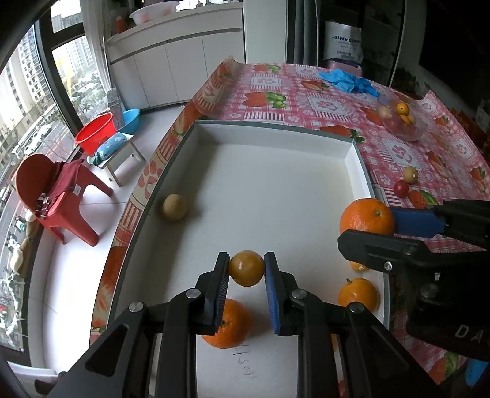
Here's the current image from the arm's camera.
The pale round fruit at pixel (175, 206) measures 2.5 centimetres across.
The small yellow-orange fruit at pixel (246, 268) lies at a distance from the white tray at pixel (275, 135) of about 17.7 centimetres.
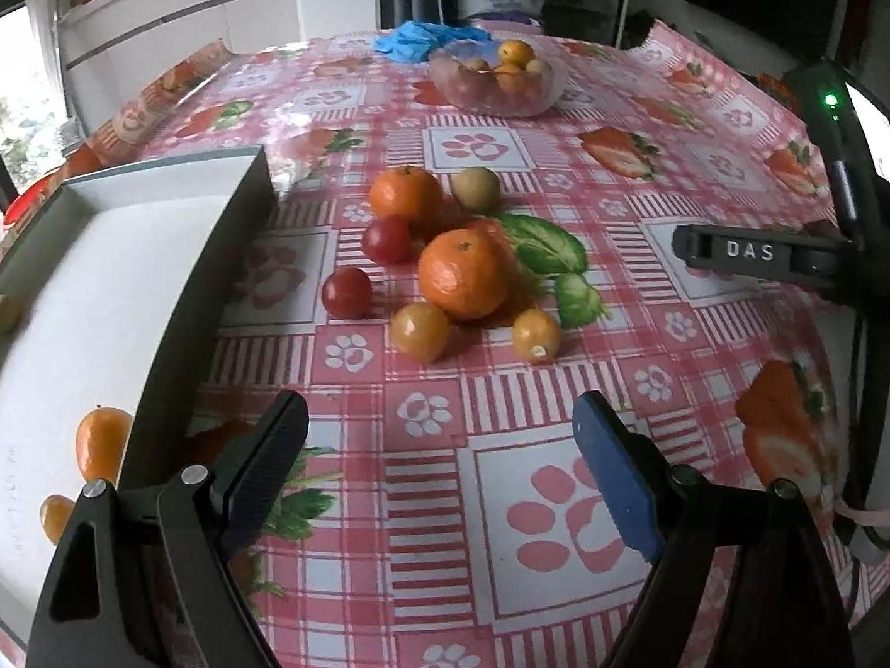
The brown-green fruit at pixel (477, 188) measures 2.7 centimetres across.
The brown-green fruit at pixel (477, 188) lies at a distance from the white tray at pixel (235, 237) of about 13.2 centimetres.
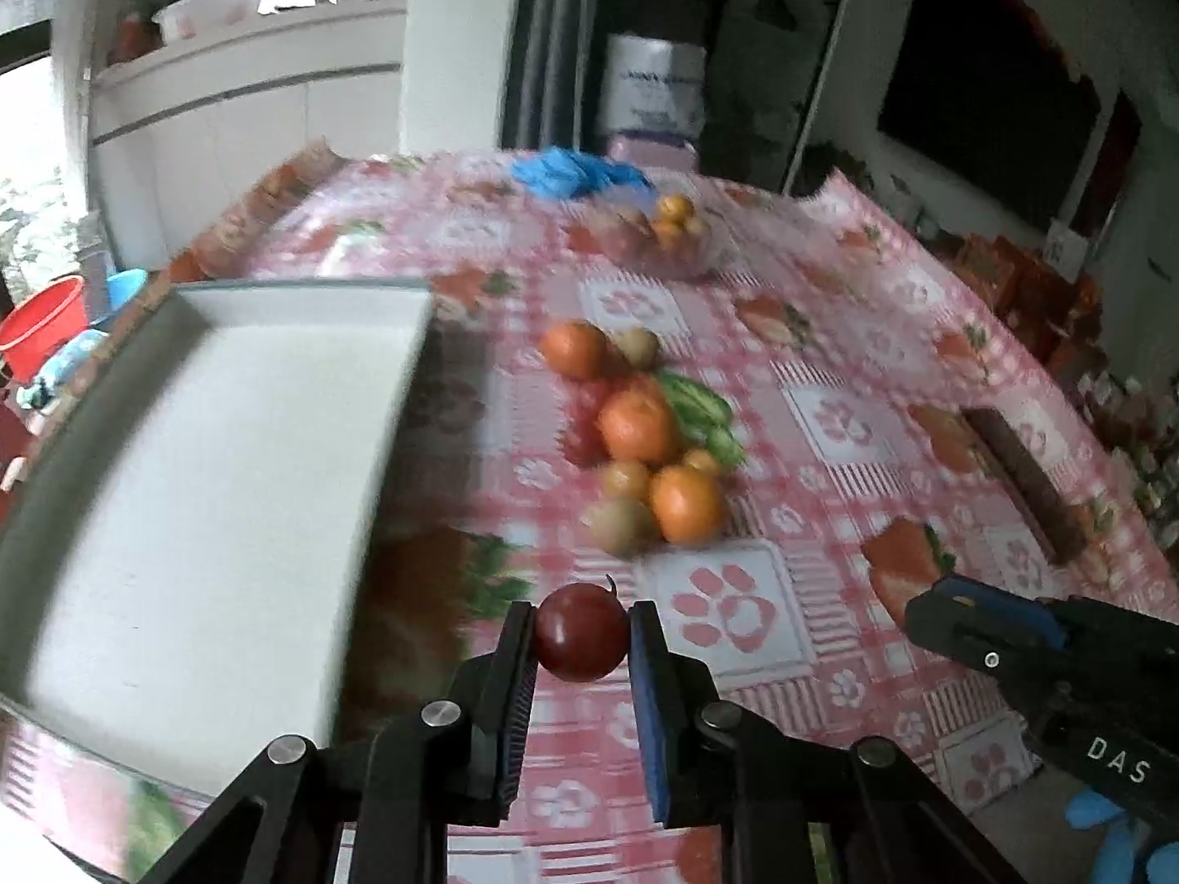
The small dark red fruit at pixel (583, 632) measures 2.1 centimetres across.
The pink tablecloth at pixel (868, 383) lies at a distance from the empty white tray at pixel (190, 465) of about 47.0 centimetres.
